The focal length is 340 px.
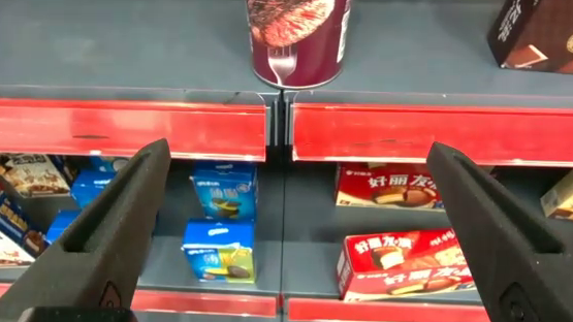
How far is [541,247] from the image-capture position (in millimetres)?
82

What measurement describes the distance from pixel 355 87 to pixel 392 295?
1.316ft

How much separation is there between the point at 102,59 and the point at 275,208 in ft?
1.417

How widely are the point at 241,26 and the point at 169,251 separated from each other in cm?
43.3

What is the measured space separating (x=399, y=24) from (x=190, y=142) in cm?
19.8

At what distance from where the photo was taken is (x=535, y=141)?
0.232 m

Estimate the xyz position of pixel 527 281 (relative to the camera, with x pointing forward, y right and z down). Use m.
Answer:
(0.076, 0.053, 0.027)

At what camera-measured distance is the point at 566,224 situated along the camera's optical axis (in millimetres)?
605

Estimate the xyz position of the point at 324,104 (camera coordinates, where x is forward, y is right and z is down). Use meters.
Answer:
(0.226, 0.025, -0.038)

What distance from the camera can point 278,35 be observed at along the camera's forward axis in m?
0.207

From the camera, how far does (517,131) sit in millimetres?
229

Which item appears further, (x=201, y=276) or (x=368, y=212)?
(x=368, y=212)

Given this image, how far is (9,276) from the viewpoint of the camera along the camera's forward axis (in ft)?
1.743

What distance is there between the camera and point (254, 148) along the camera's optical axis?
239mm

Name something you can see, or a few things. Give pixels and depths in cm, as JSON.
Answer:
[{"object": "maroon chip can", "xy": [297, 28], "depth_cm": 20.1}]

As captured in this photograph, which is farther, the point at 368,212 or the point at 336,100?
the point at 368,212

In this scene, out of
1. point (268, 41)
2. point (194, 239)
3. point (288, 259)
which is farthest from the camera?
point (288, 259)

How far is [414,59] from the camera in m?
0.253
